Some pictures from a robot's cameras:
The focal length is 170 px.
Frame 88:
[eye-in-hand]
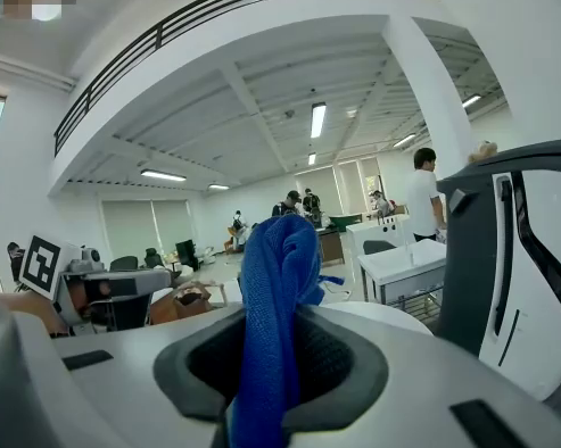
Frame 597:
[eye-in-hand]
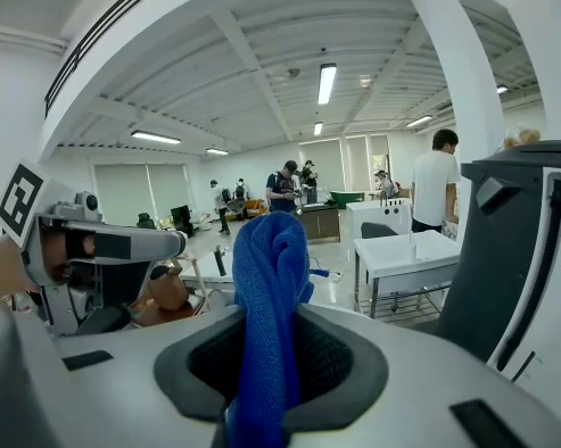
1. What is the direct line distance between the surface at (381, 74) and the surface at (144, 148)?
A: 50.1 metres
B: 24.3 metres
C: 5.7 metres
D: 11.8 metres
C
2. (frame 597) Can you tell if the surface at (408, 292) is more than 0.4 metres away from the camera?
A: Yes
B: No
A
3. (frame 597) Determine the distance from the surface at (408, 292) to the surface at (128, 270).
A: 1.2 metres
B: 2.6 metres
A
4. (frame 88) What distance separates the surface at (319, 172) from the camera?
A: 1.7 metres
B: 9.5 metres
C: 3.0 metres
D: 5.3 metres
D
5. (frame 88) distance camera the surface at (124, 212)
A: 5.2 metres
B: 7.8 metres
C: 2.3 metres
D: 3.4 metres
D
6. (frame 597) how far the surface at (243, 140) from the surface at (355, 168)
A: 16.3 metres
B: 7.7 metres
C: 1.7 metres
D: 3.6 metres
D
